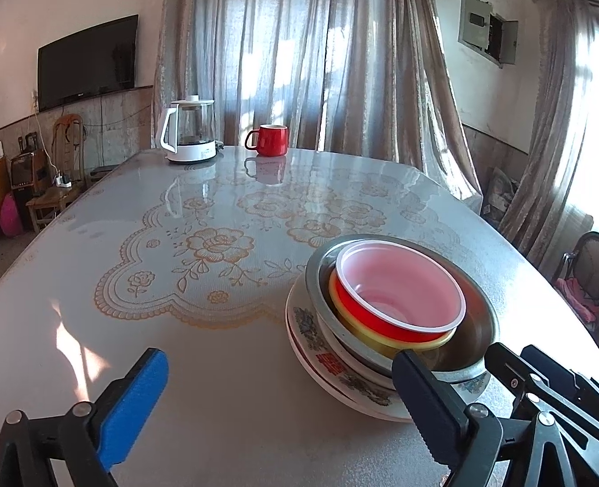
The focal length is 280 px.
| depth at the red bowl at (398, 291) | 25.7 cm |
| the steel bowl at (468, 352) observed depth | 18.1 cm |
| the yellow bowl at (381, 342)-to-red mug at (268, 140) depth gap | 58.5 cm |
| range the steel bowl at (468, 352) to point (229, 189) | 48.5 cm |
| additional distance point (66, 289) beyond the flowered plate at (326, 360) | 5.9 cm |
